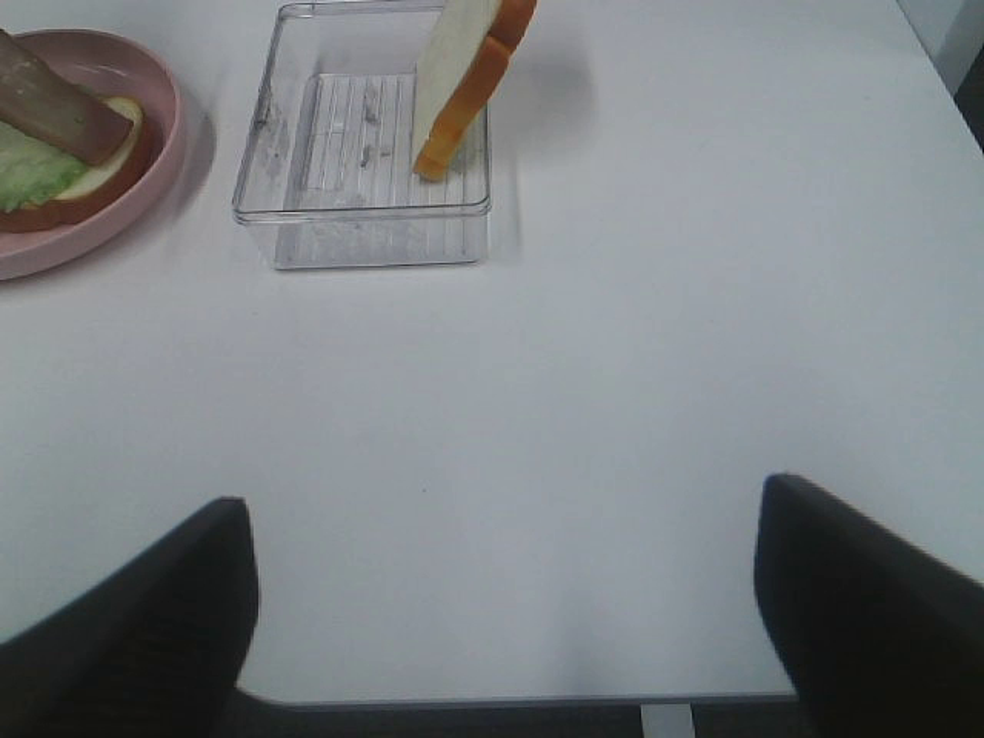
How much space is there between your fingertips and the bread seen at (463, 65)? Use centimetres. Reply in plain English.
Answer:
The bread seen at (463, 65) is located 34.3cm from the end effector's fingertips.
